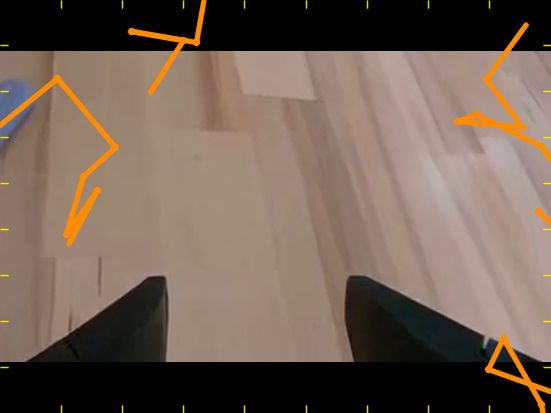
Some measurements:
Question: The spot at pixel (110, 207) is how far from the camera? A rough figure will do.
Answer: 196mm

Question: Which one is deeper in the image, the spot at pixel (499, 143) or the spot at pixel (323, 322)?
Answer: The spot at pixel (499, 143)

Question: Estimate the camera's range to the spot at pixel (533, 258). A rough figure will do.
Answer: 260mm

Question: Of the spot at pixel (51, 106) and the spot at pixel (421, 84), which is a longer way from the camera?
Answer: The spot at pixel (421, 84)

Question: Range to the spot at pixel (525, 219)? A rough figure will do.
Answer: 274mm

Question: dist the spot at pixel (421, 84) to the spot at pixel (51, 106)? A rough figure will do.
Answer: 209mm

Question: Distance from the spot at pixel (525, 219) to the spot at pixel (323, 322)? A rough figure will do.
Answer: 136mm

